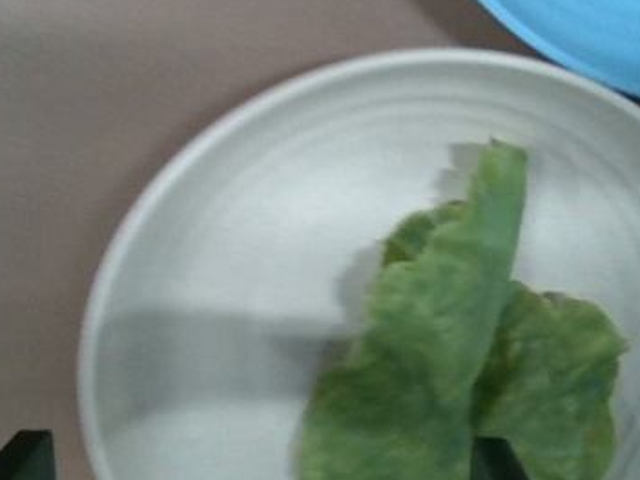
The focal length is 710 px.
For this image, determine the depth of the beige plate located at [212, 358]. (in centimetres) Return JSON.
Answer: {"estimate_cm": 22.1}
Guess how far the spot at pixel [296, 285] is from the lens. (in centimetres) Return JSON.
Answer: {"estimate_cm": 21.8}
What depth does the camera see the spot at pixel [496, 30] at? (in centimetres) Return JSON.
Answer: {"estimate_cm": 20.2}
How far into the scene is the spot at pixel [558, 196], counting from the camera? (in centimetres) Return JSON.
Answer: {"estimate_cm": 21.1}
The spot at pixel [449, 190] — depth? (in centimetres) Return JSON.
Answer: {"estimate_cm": 21.0}
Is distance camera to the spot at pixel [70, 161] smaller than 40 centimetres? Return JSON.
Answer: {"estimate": true}
